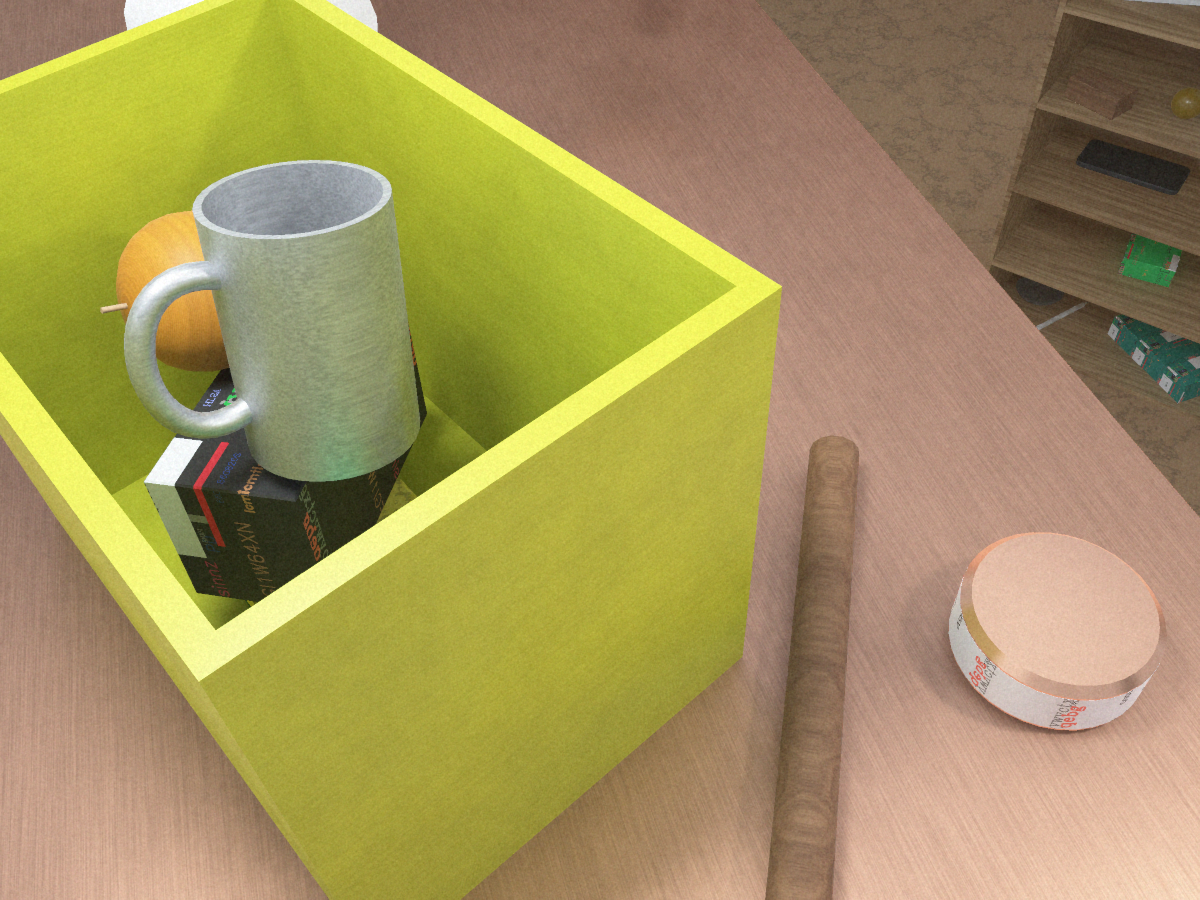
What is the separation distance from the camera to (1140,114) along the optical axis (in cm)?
147.2

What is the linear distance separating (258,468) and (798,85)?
0.544m

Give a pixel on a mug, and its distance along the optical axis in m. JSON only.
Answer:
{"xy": [295, 320], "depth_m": 0.384}

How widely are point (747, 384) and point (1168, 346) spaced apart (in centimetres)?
158.2

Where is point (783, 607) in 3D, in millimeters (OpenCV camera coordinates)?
(86, 74, 523)

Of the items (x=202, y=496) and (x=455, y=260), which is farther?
(x=455, y=260)

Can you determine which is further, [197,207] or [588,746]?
[588,746]

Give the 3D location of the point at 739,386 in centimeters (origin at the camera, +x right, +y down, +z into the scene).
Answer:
(4.5, -2.1, 35.8)

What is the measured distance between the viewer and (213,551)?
469 mm

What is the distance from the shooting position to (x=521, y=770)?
16.16 inches

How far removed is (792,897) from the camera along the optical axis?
0.410 meters

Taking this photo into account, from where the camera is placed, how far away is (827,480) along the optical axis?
1.771 ft

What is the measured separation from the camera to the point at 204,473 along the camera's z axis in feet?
1.463

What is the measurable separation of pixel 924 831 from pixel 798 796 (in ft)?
0.192

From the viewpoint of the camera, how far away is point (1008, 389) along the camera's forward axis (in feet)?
1.998

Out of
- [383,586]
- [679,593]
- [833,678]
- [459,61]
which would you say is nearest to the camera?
[383,586]

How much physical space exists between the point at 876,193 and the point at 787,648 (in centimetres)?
35.4

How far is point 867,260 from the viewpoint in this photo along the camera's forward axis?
686 millimetres
